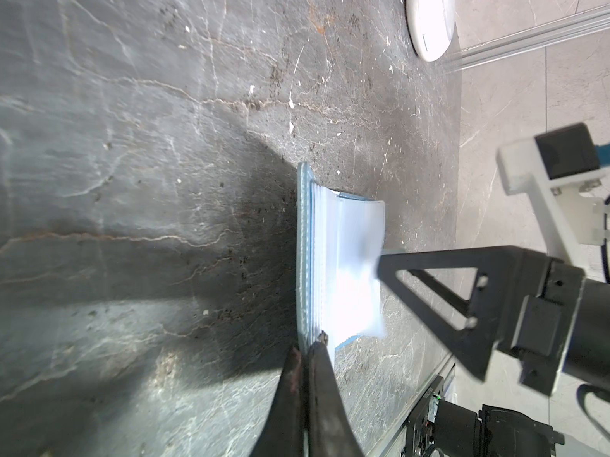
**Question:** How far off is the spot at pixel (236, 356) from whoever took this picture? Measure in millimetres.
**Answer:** That's 122 millimetres.

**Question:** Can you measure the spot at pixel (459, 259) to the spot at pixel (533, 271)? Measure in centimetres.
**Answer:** I'd say 3.3 centimetres.

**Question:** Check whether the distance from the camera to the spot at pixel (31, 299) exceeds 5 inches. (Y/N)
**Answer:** N

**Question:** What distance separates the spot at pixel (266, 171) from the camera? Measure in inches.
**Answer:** 5.2 inches or so.

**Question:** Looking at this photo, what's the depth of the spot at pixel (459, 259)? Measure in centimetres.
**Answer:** Somewhere near 15.1 centimetres.

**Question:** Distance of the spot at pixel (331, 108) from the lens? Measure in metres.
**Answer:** Depth: 0.176 metres.

